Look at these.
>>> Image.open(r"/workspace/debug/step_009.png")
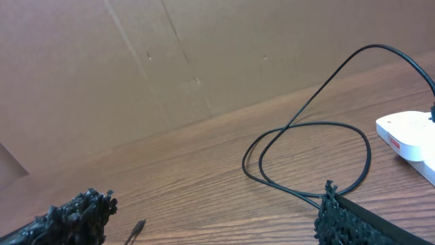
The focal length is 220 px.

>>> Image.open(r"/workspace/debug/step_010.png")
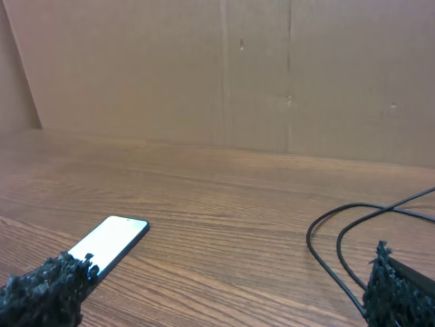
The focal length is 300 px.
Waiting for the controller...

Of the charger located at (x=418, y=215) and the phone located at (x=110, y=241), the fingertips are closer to the phone.
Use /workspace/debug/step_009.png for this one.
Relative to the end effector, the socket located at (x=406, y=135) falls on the right.
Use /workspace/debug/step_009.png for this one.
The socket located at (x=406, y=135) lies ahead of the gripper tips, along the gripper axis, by 157 mm.
